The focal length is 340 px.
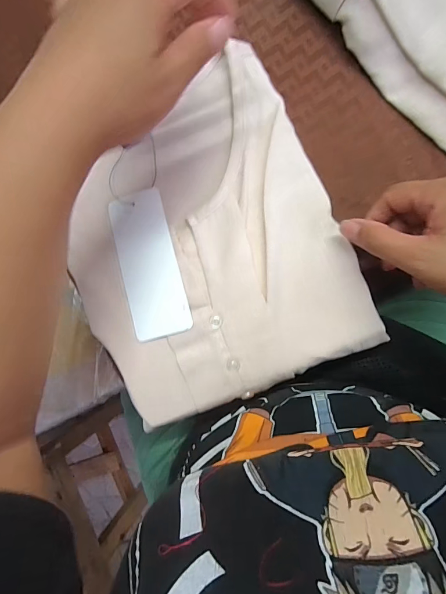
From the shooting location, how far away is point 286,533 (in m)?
0.15

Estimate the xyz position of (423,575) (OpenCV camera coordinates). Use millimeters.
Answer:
(82, 114, 138)

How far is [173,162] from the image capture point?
0.926 feet

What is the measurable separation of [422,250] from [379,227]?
3.1 centimetres

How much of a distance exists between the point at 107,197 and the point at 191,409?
0.612 feet

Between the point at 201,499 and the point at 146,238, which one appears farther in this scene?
the point at 146,238

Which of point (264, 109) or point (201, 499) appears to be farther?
point (264, 109)

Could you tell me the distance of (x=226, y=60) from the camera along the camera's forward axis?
27.6 cm

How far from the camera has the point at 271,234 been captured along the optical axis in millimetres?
254

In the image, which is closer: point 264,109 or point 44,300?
point 44,300

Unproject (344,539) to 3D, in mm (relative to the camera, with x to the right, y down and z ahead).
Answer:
(56, 111, 154)

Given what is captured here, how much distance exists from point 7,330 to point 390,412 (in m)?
0.26

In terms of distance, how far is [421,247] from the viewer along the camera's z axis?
200 millimetres

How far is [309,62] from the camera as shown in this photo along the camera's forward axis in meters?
0.29

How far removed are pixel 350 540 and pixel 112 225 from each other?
0.843 feet

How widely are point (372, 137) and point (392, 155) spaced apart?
0.075 ft

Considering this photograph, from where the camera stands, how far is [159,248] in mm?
270

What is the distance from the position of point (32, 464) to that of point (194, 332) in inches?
5.13

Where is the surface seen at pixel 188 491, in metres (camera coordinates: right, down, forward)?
(-0.019, 0.105, 0.181)

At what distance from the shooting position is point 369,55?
0.27 meters

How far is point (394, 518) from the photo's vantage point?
0.505 ft
